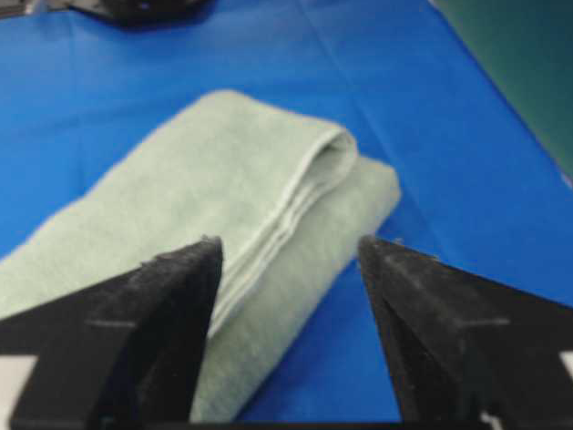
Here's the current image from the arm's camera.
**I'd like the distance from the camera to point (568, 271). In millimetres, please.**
Depth: 457 mm.

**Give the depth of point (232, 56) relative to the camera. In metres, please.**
Point (232, 56) sits about 0.692 m away.

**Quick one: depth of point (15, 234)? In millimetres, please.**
Maybe 481 mm.

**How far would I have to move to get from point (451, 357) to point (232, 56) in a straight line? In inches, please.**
They're about 25.1 in apart.

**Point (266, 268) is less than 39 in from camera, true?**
yes

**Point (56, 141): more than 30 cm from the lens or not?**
yes

